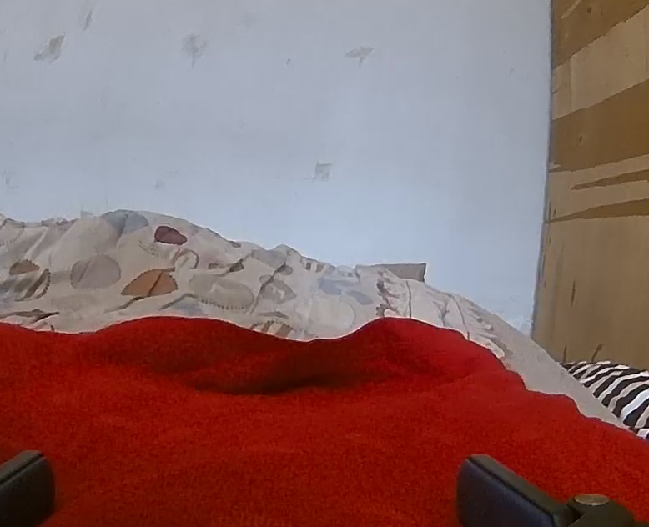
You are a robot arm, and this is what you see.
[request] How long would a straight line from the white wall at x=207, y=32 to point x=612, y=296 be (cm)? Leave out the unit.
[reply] 119
